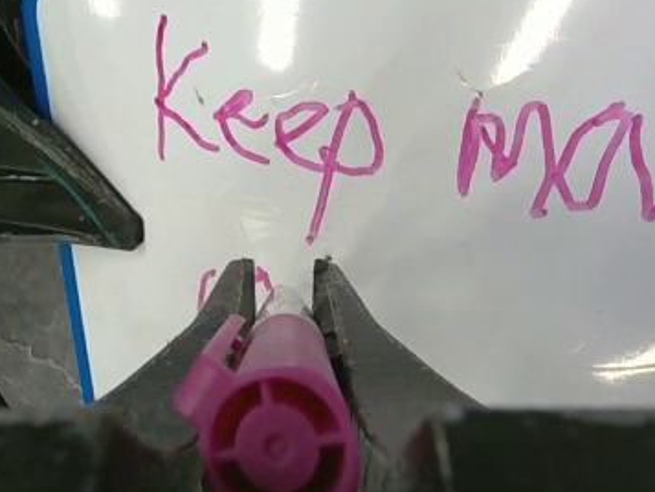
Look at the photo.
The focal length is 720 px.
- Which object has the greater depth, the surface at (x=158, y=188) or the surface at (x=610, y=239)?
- Probably the surface at (x=158, y=188).
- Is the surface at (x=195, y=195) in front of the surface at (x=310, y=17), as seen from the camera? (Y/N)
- N.
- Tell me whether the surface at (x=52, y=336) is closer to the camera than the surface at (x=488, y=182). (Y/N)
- N.
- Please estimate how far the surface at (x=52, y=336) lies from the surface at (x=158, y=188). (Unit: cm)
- Somewhere around 18.6 centimetres.
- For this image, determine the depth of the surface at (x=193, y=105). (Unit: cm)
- It's roughly 22.2 centimetres from the lens.
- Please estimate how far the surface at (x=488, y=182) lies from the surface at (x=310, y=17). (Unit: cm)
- Approximately 6.6 centimetres.
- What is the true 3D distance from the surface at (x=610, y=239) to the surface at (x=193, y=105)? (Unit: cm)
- Somewhere around 12.7 centimetres.
